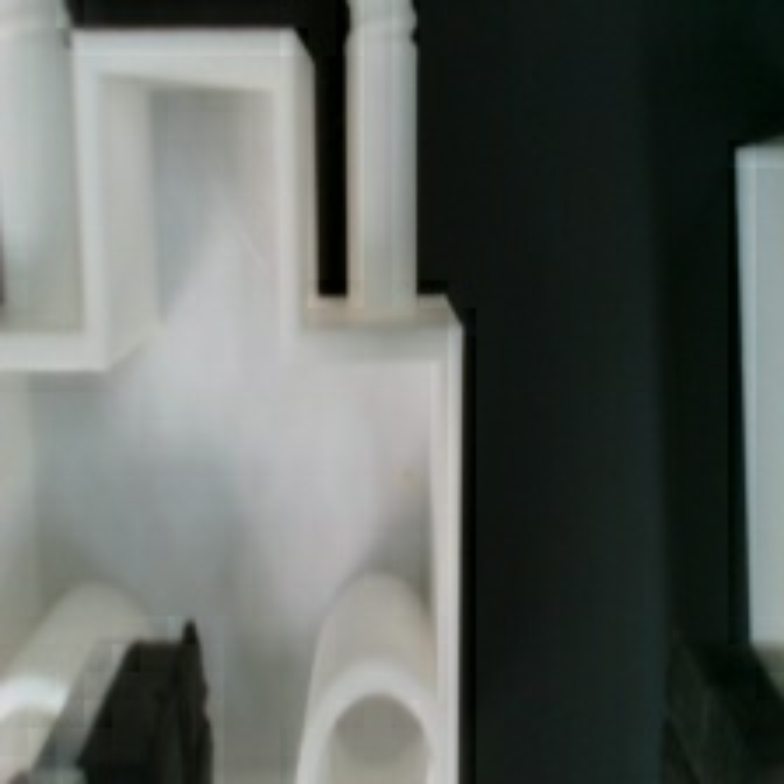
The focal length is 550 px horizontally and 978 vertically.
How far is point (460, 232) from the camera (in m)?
0.133
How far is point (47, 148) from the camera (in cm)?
11.2
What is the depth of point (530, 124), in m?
0.130
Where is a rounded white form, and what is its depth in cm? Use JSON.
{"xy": [390, 715], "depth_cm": 14.1}
